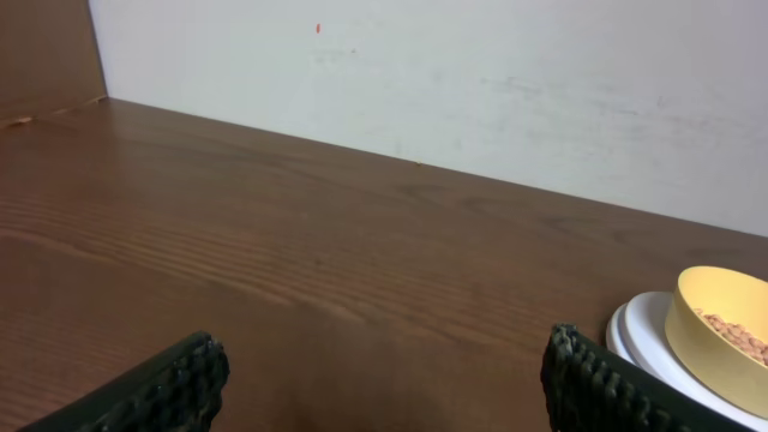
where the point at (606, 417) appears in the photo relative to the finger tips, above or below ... below
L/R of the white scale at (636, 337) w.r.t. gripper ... right
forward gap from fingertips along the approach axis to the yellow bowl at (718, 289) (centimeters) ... 19
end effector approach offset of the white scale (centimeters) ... 16
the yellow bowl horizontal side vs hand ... right
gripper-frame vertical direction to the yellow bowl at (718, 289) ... down
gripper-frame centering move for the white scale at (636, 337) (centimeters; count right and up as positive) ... [20, -15]
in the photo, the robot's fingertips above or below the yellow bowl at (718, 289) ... below
